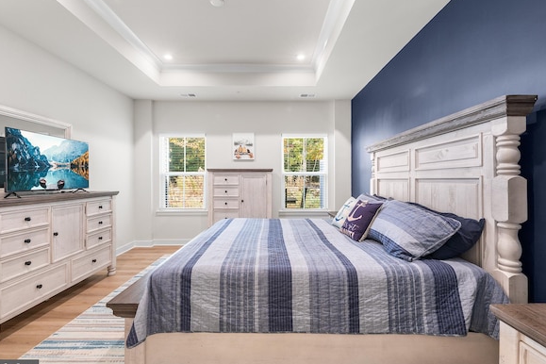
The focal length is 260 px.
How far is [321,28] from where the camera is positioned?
2.94m

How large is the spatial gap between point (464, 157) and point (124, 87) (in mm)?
4388

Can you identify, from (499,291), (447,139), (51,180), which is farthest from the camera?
(51,180)

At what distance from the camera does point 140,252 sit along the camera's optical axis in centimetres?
435

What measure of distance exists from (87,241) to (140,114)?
260 centimetres

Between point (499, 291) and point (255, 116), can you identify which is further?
point (255, 116)

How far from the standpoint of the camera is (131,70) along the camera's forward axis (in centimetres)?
340

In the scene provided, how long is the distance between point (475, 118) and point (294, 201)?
3500mm

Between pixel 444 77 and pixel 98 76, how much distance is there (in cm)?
413

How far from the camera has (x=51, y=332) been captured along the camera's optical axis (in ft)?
6.88

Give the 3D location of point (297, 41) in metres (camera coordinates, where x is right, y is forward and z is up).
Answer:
(0.30, 3.23, 1.73)

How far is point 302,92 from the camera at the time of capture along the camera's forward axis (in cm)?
422

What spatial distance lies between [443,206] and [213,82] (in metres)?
3.38

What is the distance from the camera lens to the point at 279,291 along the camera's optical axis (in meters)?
1.38

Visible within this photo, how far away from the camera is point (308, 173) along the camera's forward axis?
486 cm

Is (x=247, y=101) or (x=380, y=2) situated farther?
(x=247, y=101)

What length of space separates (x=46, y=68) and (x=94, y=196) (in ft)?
4.91

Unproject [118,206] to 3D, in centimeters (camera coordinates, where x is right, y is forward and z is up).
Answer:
(-247, 424, -38)

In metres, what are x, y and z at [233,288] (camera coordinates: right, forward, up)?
(-0.21, 1.38, -0.55)

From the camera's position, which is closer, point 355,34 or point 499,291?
point 499,291

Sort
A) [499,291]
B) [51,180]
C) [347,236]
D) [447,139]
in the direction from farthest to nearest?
1. [51,180]
2. [347,236]
3. [447,139]
4. [499,291]

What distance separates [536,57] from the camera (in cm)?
138

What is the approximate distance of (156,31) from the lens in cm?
301
